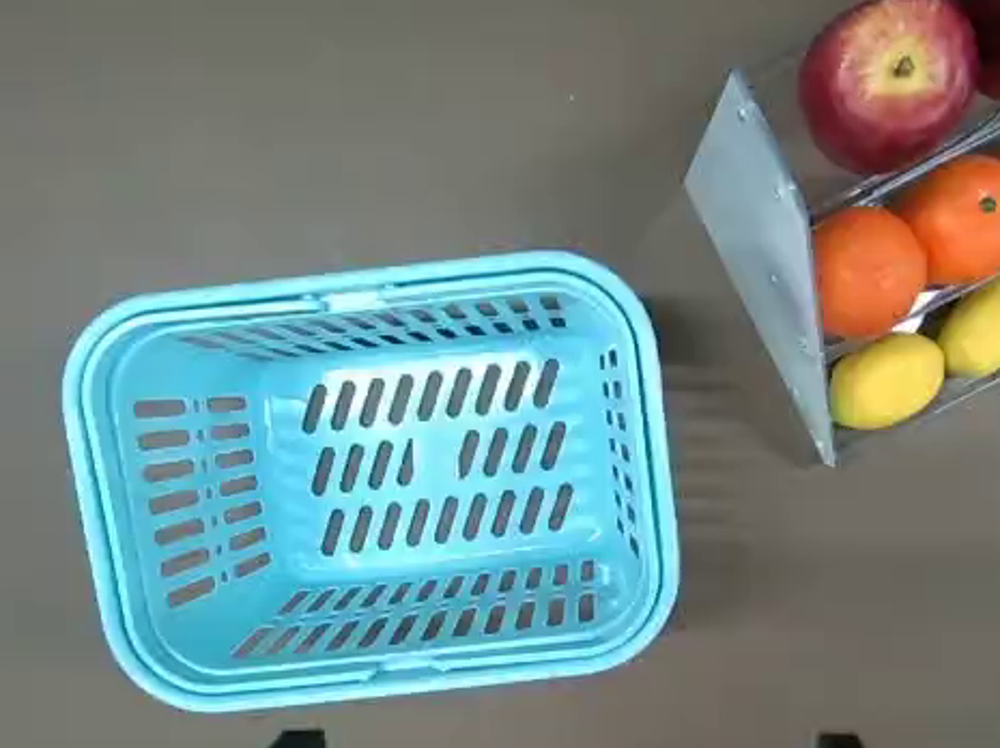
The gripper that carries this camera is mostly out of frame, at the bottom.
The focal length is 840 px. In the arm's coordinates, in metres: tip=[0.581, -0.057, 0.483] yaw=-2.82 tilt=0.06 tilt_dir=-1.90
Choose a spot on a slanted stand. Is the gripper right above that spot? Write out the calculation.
Slanted stand: at (758, 241)
Spot straight below the gripper: (599, 491)
Error right in the picture ≈ 0.097 m
Error up in the picture ≈ 0.162 m
Picture right, in the arm's axes = (cos(yaw), sin(yaw)) = (cos(-2.82), sin(-2.82)) = (-0.949, -0.316)
Picture up, in the arm's axes = (-sin(yaw), cos(yaw)) = (0.316, -0.949)
Move = error right × picture right + error up × picture up = 0.097 × (-0.949, -0.316) + 0.162 × (0.316, -0.949) = (-0.041, -0.184) m
Goal = tip + move = (0.581, -0.057) + (-0.041, -0.184) = (0.540, -0.241) m
Length of the move = √((-0.041)² + (-0.184)²) = 0.189 m
Lined up (within 0.02 m)? 0.189 ≥ 0.02, so no
